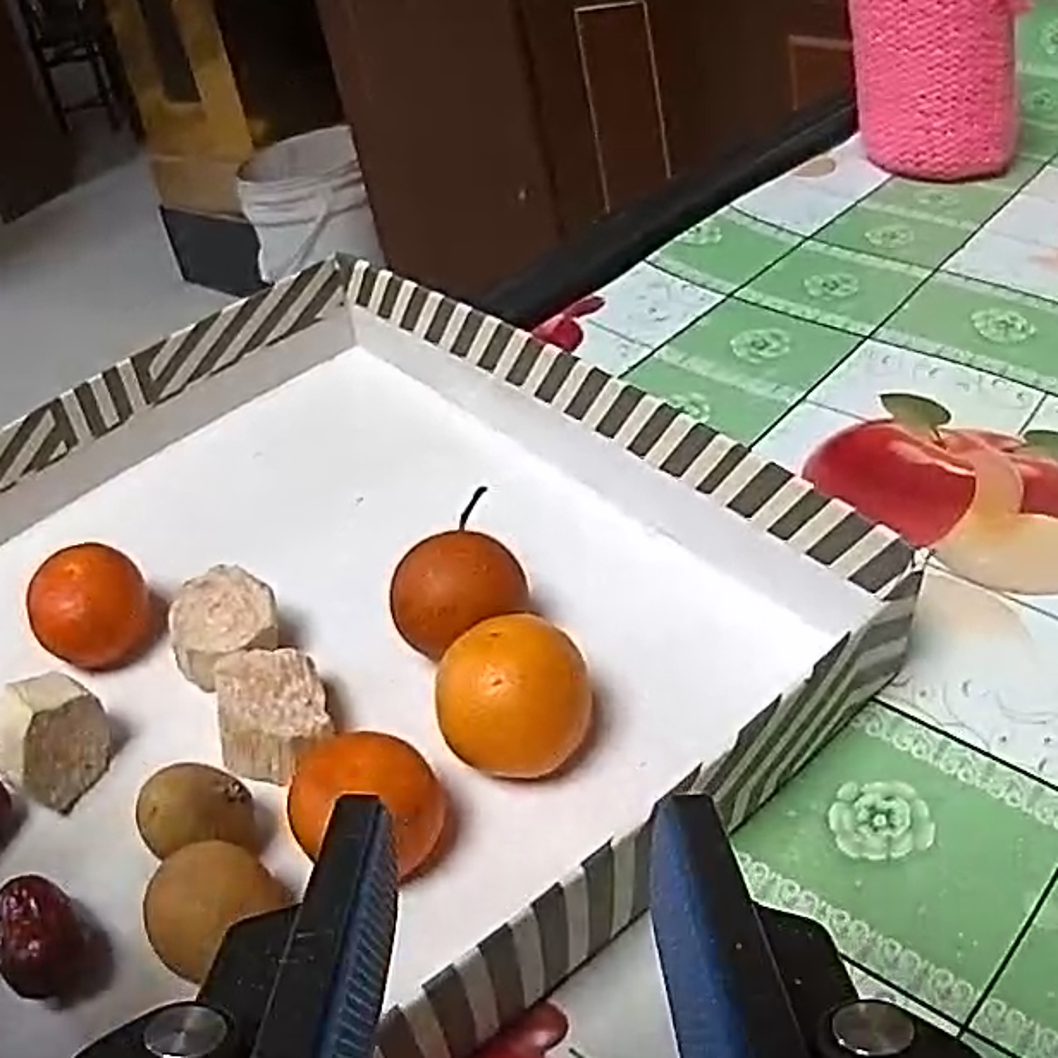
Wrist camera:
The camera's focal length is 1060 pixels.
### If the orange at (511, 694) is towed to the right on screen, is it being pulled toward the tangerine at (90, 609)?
no

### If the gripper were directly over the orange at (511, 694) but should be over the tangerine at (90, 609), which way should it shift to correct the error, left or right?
left

